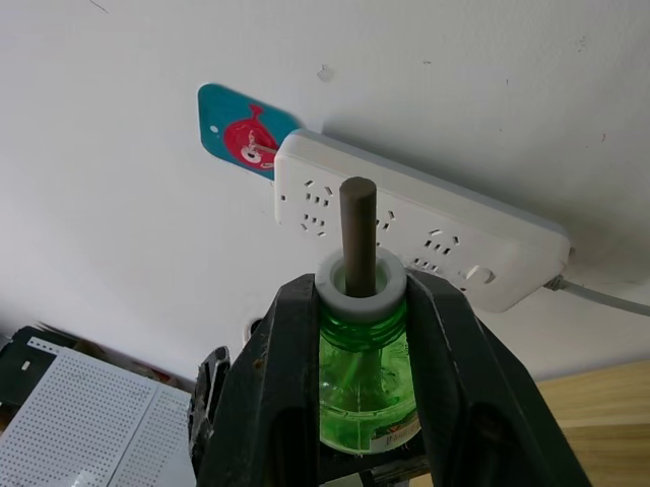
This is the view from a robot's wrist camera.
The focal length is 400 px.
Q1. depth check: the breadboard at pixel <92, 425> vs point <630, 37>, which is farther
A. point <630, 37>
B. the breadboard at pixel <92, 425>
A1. B. the breadboard at pixel <92, 425>

